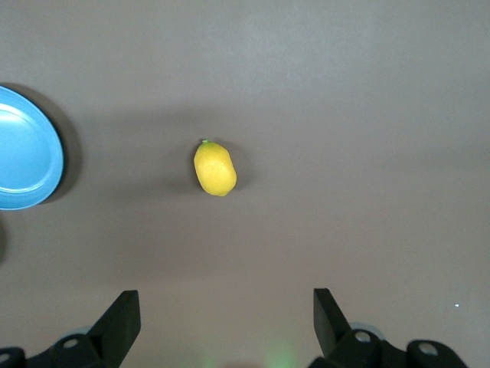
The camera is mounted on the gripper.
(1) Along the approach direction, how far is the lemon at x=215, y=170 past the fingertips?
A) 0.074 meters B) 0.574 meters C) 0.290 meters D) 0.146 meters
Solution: C)
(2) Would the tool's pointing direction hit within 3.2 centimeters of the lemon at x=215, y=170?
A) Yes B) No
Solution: B)
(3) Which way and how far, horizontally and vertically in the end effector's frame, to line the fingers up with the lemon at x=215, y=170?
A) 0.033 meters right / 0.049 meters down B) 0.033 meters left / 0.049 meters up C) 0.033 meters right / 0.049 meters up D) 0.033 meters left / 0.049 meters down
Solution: B)
